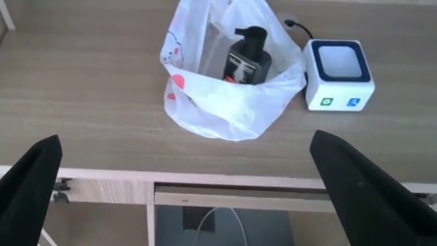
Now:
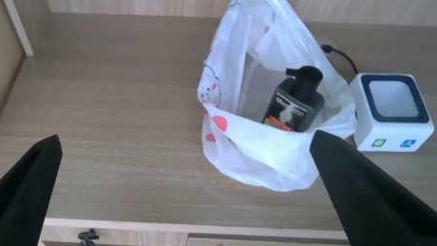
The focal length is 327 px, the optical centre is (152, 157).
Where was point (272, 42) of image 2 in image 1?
[235, 15]
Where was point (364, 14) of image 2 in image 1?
out of view
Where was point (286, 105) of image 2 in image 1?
[238, 64]
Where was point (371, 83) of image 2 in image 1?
[321, 48]
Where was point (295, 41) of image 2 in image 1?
[254, 12]
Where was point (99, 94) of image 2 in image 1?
[74, 62]
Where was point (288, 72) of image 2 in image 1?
[237, 31]
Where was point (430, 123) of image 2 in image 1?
[371, 82]
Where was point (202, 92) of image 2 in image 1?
[164, 56]
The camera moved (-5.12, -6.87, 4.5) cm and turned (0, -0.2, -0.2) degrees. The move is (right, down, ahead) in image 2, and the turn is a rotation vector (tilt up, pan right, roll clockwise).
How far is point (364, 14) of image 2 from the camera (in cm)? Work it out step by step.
In image 1: out of view, so can't triangulate
Depth by eye ≈ 66.3 cm
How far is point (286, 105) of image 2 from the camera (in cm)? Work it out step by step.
In image 1: (238, 64)
Lens distortion: small
Without the rotation = (238, 64) rotated by (0, 0.2, 0.2) degrees = (240, 64)
Shift in x = 240 - 286 = -46 px
Pixels from centre = 240 - 152 = 88 px
Depth = (focal length × move right - pixels from centre × move ahead) / shift = (327 × (-5.12) - 88 × 4.5) / (-46) = (-1674.24 - 396) / (-46) = -2070.24 / (-46) = 45.0 cm
